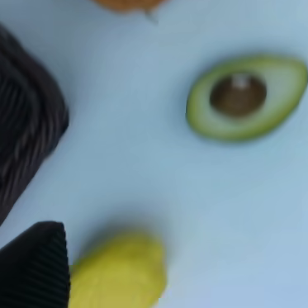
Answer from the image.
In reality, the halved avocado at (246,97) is 8 cm wide.
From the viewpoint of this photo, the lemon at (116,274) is 33 cm away.
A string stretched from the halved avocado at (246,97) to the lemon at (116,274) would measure 15 cm.
